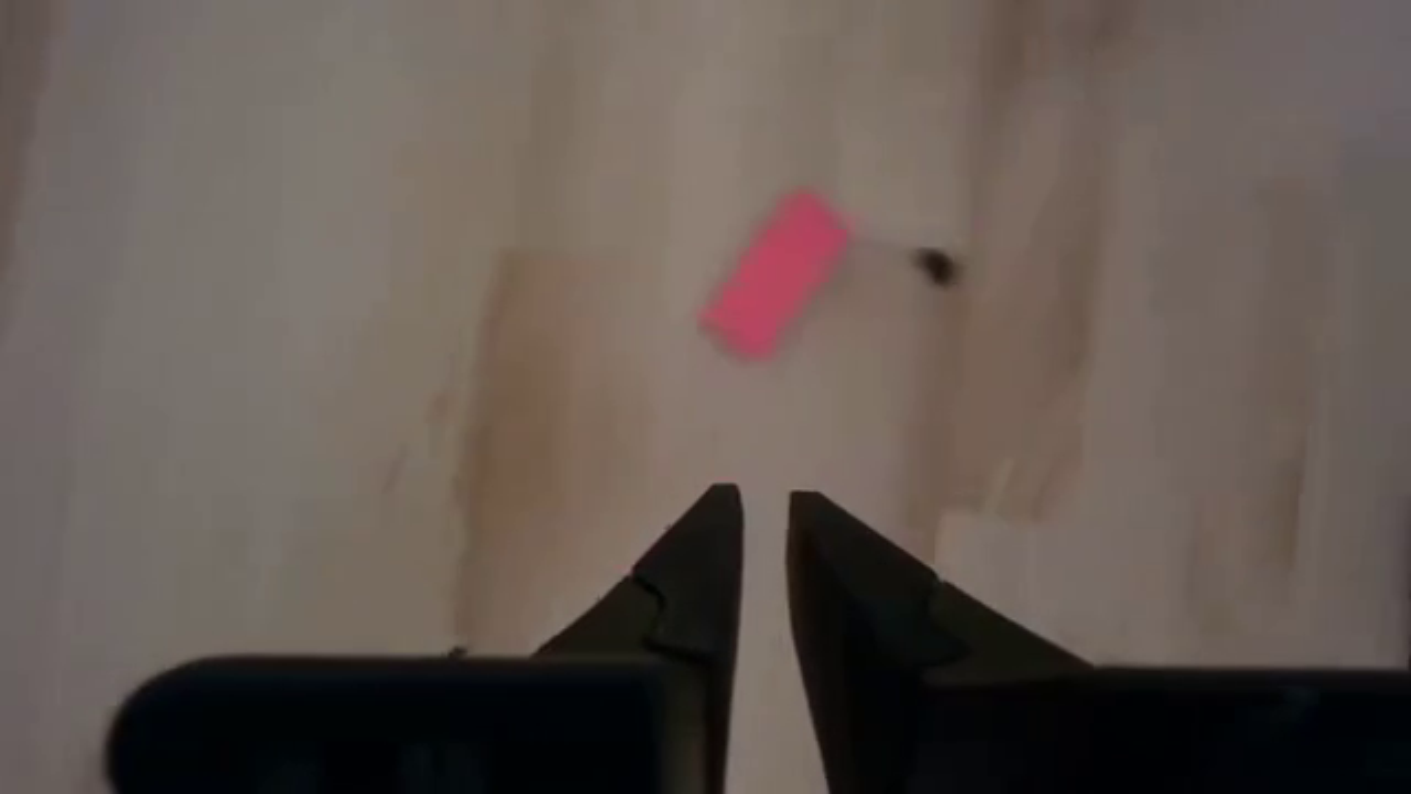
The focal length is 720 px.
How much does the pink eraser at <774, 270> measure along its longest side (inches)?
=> Roughly 2.1 in.
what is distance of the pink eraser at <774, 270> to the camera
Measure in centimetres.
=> Roughly 20.9 cm.
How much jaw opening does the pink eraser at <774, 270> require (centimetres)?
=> About 2.4 cm.
